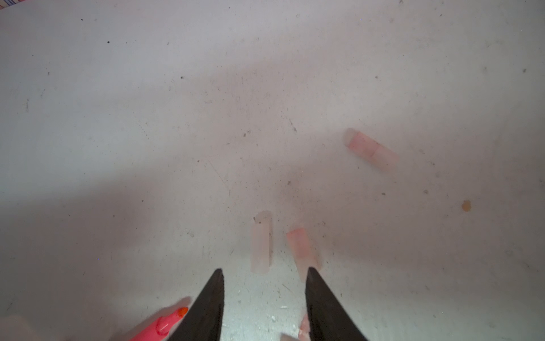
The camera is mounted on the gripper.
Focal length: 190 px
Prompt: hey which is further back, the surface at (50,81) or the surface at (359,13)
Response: The surface at (50,81).

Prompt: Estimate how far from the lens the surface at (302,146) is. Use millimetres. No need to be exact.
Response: About 183 mm.

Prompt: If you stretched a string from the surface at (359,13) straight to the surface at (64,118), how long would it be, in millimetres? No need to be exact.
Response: About 384 mm.

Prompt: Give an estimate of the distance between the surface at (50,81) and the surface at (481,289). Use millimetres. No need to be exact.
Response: About 523 mm.

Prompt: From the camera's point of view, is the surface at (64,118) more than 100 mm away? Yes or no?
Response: Yes.

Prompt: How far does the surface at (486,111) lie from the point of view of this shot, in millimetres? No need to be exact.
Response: About 158 mm.

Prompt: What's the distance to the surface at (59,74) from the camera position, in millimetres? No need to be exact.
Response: About 276 mm.

